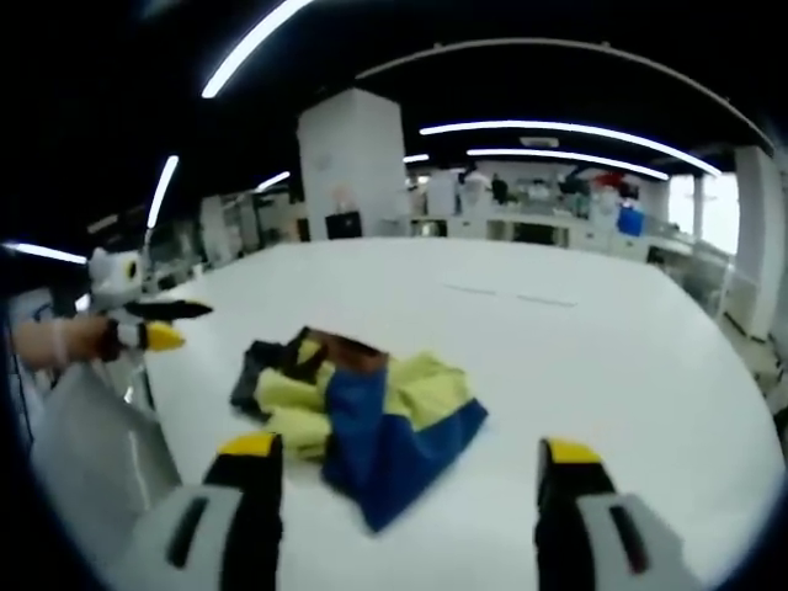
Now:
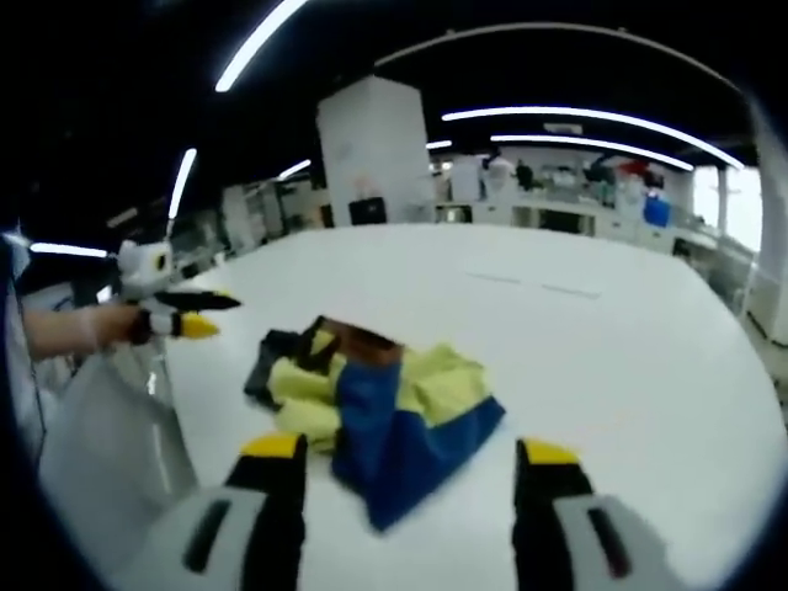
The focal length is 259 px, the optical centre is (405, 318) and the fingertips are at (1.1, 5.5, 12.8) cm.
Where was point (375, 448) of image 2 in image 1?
[365, 452]
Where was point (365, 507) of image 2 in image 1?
[359, 511]
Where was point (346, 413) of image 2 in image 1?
[335, 419]
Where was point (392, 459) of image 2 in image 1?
[382, 462]
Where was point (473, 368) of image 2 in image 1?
[455, 374]
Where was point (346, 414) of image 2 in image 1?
[336, 420]
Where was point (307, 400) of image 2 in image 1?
[296, 408]
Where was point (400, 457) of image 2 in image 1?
[390, 459]
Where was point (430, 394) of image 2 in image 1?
[415, 399]
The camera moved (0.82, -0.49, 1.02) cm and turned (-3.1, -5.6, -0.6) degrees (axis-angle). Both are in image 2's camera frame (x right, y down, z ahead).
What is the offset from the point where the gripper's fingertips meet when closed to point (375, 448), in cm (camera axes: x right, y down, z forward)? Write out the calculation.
In image 1: (365, 452)
Lens distortion: too large to triangulate
Depth by eye: about 16.5 cm
Right of the camera: about -2.1 cm
Down from the camera: about 9.2 cm
From the fingertips = (right, down, depth) - fingertips = (-2.1, 9.2, 16.5) - (1.1, 5.5, 12.8) = (-3.2, 3.7, 3.7) cm
Would the fingertips close on that exact spot? no
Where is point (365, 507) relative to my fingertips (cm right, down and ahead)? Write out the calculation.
In image 1: (359, 511)
Lens distortion: large, but it mostly cancels out here
With the camera's turn undone = (359, 511) rotated by (3.1, 5.6, 0.6) degrees = (384, 487)
Disparity in y = 487 - 507 = -20 px
Pixels from centre = 487 - 318 = 169 px
Depth = (focal length * move down - pixels from centre * move ahead) / disparity = (259 * (-0.49) - 169 * 1.02) / (-20) = (-126.91 - 172.38) / (-20) = -299.29 / (-20) = 15.0 cm
Right of the camera: about -2.9 cm
Down from the camera: about 13.9 cm
From the fingertips = (right, down, depth) - fingertips = (-2.9, 13.9, 15.0) - (1.1, 5.5, 12.8) = (-4.0, 8.4, 2.2) cm
Would the fingertips close on that exact spot? no
